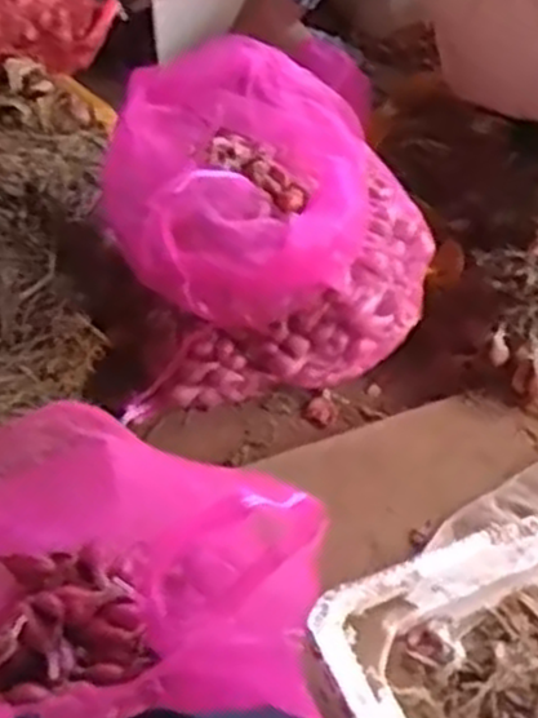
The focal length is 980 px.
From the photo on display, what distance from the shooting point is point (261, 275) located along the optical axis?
3.353 ft

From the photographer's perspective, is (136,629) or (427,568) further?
(136,629)

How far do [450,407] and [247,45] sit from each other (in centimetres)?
48.1

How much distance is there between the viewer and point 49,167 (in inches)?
49.07

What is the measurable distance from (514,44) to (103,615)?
105.3cm

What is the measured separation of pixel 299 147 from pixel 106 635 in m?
0.62

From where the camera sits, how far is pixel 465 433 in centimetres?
113.3

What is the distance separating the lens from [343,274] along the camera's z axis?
1049mm

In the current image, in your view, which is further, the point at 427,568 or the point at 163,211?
the point at 163,211

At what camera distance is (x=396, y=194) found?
3.788ft

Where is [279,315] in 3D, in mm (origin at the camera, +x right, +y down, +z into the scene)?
(12, -48, 1068)

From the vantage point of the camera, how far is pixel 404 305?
1116 millimetres

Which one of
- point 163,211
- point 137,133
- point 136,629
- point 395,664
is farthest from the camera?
point 137,133

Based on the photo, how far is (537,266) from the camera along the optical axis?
115.2 centimetres

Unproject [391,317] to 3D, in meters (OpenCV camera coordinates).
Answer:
(0.142, -0.049, 1.114)

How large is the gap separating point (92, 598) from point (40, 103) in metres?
0.80

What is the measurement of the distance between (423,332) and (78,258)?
0.43 meters

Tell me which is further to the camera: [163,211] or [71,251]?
[71,251]

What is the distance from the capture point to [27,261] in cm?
113.6

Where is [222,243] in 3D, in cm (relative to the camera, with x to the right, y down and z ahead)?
(-4.6, -11.8, 99.0)

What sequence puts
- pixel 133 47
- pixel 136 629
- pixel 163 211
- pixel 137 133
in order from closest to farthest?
pixel 136 629 < pixel 163 211 < pixel 137 133 < pixel 133 47

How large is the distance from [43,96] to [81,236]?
24.4cm

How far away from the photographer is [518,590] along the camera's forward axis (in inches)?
21.32
